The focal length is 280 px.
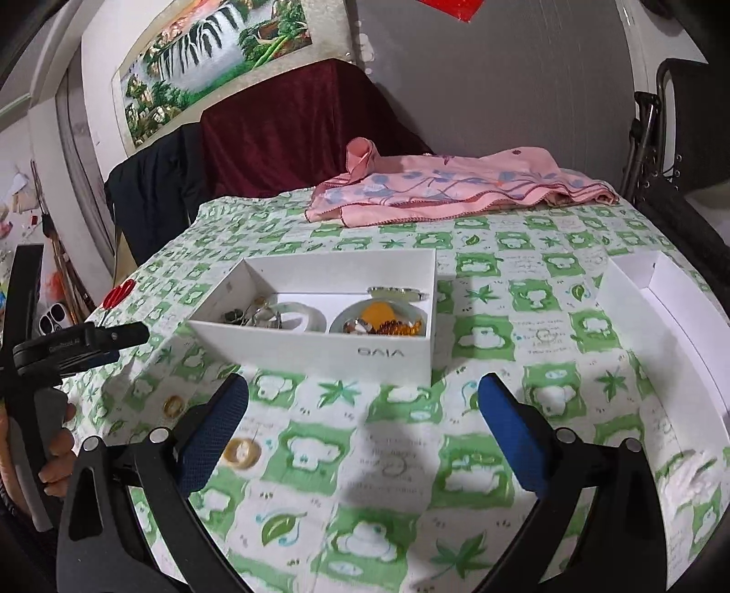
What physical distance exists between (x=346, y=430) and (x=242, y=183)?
66.3 cm

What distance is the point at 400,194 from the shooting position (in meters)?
0.41

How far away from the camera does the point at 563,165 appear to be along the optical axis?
53.8 cm

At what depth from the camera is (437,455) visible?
0.13 metres

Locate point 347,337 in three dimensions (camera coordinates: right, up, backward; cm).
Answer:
(-0.8, -2.1, -15.2)

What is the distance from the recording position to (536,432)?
0.07 meters

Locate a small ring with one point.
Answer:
[174,405]

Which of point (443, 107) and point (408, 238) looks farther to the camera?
point (443, 107)

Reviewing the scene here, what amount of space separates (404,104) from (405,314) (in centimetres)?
64.6

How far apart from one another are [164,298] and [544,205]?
1.863 ft

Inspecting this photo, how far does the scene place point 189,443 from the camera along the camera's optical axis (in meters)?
0.06

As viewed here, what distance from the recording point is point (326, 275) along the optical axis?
247 mm

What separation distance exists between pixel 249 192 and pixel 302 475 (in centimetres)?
66.3

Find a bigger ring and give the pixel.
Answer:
(242, 452)

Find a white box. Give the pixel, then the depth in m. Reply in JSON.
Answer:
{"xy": [320, 354], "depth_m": 0.168}

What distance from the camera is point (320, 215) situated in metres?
0.40

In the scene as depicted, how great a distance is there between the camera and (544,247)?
25.7 centimetres

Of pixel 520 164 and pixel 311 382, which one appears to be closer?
pixel 311 382

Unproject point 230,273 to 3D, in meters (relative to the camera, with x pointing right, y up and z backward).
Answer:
(-0.124, 0.024, -0.242)

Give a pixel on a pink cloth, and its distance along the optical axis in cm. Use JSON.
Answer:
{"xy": [456, 192], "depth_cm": 36.8}

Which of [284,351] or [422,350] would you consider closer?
[422,350]

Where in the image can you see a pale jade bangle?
(299, 315)

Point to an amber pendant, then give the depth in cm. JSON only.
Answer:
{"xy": [382, 314], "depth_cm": 20.8}
